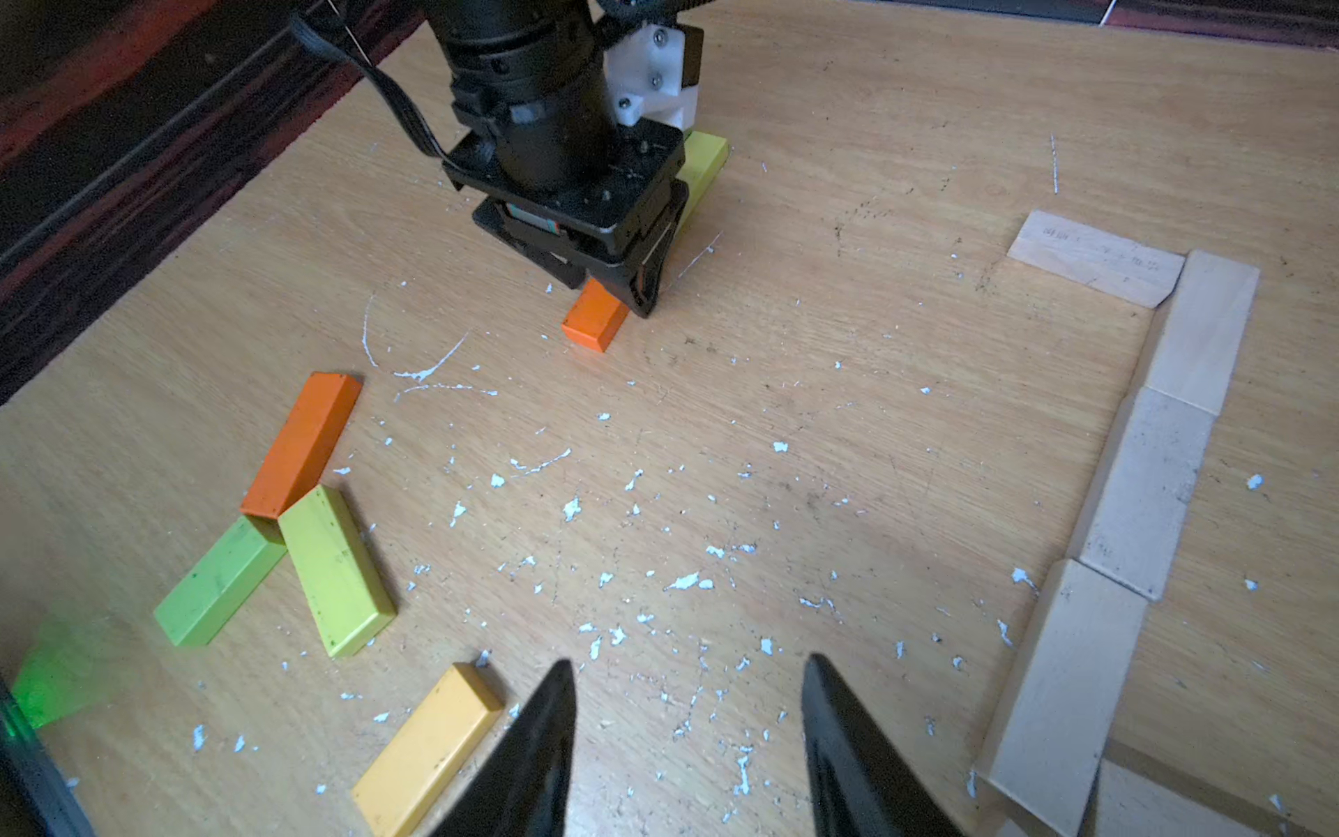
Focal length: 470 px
which nearer the orange block @ (300, 451) or the yellow block @ (434, 742): The yellow block
the yellow-green block @ (337, 573) distance to camera: 245 millimetres
gripper opening for the orange block @ (300, 451): 34 millimetres
